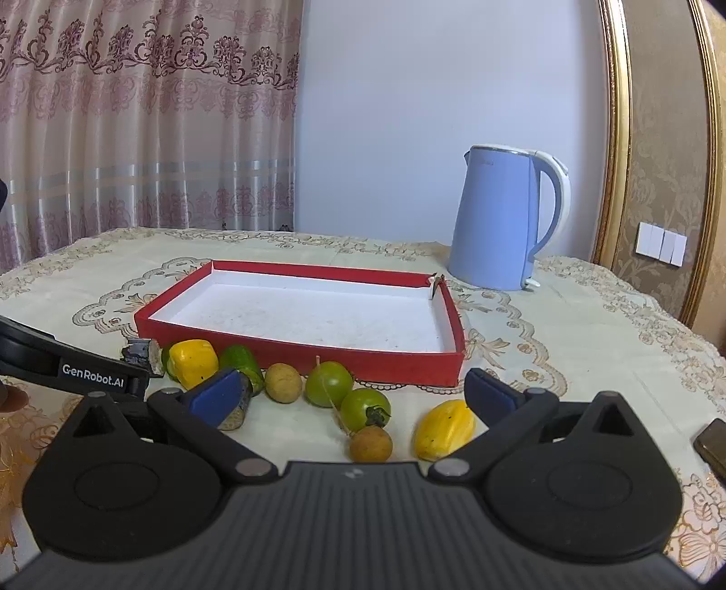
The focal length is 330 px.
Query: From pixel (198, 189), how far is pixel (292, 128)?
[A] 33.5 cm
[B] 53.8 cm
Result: B
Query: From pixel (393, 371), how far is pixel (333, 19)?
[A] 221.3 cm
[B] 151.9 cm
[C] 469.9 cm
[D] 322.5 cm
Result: B
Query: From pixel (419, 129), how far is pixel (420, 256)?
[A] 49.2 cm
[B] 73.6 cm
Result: B
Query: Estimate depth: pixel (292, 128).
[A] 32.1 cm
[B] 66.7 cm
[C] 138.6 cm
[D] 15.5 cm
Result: C
